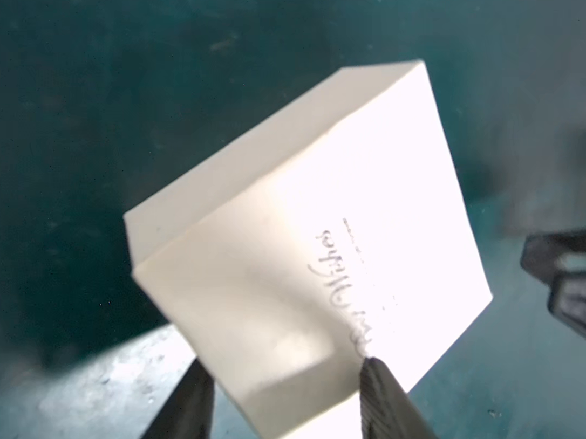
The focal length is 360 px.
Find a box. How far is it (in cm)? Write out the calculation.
Position in the image: (307, 261)
Endpoints: (204, 365), (454, 173)
Size in pixels = √((454 - 204)² + (365 - 173)²) = 315 px
Real size ≈ 7.2 cm
Depth = focal length × real size / size in pixels = 360 × 7.2 / 315 = 8.2 cm
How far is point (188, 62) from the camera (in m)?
0.097
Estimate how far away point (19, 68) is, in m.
0.082
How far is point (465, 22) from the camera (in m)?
0.139
